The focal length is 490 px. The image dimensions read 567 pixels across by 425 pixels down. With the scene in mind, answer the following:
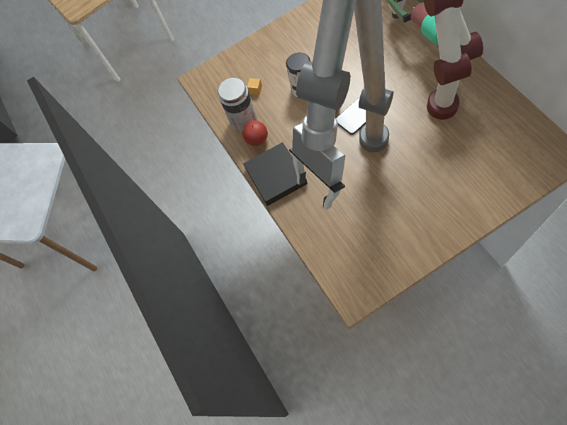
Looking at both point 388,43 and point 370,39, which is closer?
point 370,39

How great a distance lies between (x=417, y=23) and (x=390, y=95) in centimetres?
29.8

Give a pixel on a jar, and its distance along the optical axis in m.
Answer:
(237,103), 1.259 m

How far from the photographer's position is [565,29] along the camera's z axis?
1058mm

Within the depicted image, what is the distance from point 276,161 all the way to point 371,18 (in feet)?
1.790

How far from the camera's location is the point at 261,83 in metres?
1.419

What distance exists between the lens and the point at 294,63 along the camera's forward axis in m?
1.295

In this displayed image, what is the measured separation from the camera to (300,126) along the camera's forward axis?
85.3 cm

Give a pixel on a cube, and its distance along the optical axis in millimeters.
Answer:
(254, 86), 1396 millimeters

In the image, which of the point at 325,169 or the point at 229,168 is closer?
the point at 325,169

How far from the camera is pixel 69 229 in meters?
2.388

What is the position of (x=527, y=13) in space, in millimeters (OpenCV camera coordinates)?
(564, -459, 1126)

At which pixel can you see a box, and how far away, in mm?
(273, 173), 1279 mm

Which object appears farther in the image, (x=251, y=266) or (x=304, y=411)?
(x=251, y=266)

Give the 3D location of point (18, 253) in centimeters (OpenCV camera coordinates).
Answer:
(-129.2, 19.9, 237.8)

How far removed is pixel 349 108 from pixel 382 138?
145 millimetres

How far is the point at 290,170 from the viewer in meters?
1.276

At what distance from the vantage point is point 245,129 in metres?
1.311

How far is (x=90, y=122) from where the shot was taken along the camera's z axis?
262.9 centimetres

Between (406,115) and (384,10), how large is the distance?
0.383 meters
